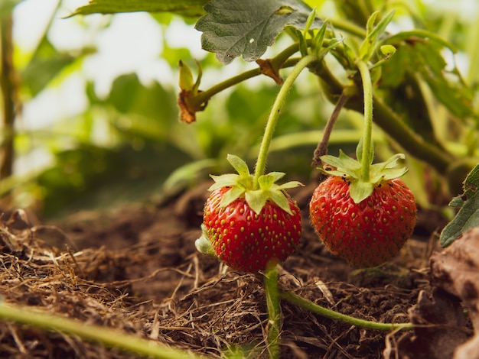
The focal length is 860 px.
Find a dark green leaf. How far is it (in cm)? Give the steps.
Location: (47, 66)
Endpoints: (24, 83), (92, 49)
Apparent size = √((92 − 24)² + (83 − 49)²) = 76 px
Real size ≈ 4.2 cm
Depth = focal length × real size ÷ apparent size = 860 × 4.2 ÷ 76 = 47.5 cm
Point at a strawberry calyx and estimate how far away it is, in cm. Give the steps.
Location: (252, 186)
Endpoints: (210, 176), (302, 185)
Apparent size = √((302 − 210)² + (185 − 176)²) = 92 px
Real size ≈ 2.8 cm
Depth = focal length × real size ÷ apparent size = 860 × 2.8 ÷ 92 = 26.2 cm
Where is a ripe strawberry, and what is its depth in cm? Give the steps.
Location: (249, 221)
Endpoints: (234, 156), (262, 270)
Apparent size = √((262 − 234)² + (270 − 156)²) = 117 px
Real size ≈ 3.5 cm
Depth = focal length × real size ÷ apparent size = 860 × 3.5 ÷ 117 = 25.7 cm
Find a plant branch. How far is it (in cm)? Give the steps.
Location: (387, 123)
Endpoints: (312, 69), (448, 166)
Apparent size = √((448 − 312)² + (166 − 69)²) = 167 px
Real size ≈ 6.3 cm
Depth = focal length × real size ÷ apparent size = 860 × 6.3 ÷ 167 = 32.4 cm
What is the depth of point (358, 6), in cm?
36.4
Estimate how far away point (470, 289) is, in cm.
22.3
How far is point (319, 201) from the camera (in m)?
0.265
